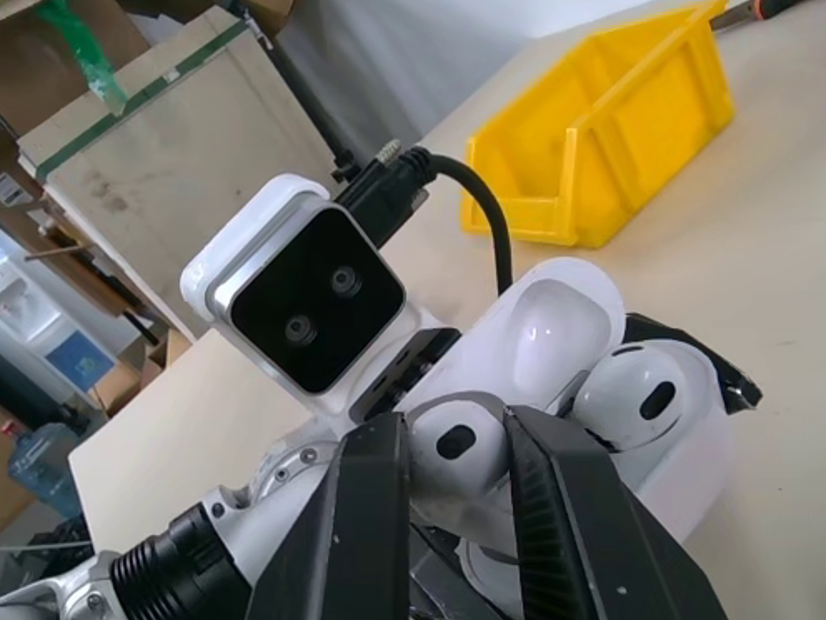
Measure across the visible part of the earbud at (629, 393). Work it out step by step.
True size ≈ 1.8 cm
Edges: (593, 367), (673, 424)
Size in the image = sqrt((673 - 593)^2 + (424 - 367)^2) = 98 px
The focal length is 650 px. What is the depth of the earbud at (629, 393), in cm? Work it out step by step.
Depth = focal length * true size / size in the image = 650 * 1.8 / 98 = 11.9 cm
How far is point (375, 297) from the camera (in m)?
0.187
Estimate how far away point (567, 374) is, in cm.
12.6
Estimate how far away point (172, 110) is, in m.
0.957
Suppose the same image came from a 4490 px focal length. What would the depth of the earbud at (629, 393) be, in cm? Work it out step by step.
Depth = focal length * true size / size in the image = 4490 * 1.8 / 98 = 82.5 cm
